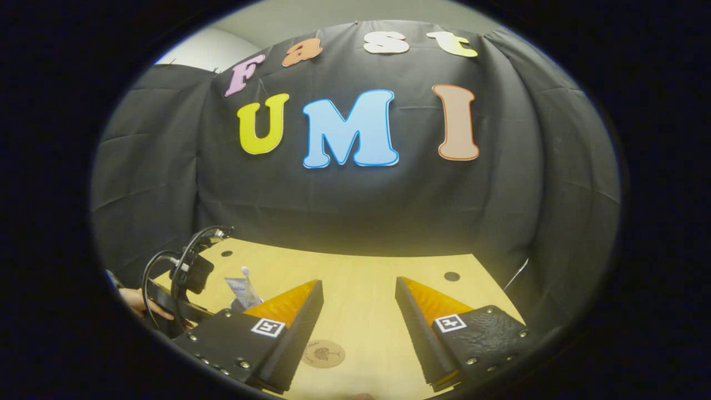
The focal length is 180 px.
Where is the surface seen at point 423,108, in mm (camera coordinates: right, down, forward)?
(211, -347, 464)

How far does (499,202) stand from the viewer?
471mm

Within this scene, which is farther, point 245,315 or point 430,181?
point 430,181

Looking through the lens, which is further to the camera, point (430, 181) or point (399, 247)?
point (399, 247)

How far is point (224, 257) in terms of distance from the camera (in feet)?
1.794

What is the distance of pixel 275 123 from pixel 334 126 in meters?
0.290

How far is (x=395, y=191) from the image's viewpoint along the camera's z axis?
56.9 centimetres

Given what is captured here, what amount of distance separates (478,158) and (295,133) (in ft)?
2.211

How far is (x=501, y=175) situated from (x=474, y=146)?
5.97 inches

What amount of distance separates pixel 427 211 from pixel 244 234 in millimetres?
895

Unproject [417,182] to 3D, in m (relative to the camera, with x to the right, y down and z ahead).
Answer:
(0.191, -0.080, 0.539)

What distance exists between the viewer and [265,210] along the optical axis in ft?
2.445

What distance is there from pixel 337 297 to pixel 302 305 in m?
0.385

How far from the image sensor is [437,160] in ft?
1.633

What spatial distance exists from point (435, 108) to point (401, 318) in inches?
26.84

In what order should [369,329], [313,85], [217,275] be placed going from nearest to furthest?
1. [369,329]
2. [217,275]
3. [313,85]

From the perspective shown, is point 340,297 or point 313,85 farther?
point 313,85

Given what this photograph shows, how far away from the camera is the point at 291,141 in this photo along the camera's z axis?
25.21 inches

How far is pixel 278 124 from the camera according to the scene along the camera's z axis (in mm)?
636

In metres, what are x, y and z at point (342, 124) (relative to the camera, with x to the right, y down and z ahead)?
(-0.051, -0.313, 0.560)

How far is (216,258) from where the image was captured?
1.723 ft

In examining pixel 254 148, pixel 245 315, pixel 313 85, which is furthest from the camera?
pixel 254 148

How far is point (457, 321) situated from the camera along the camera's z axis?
0.062 m
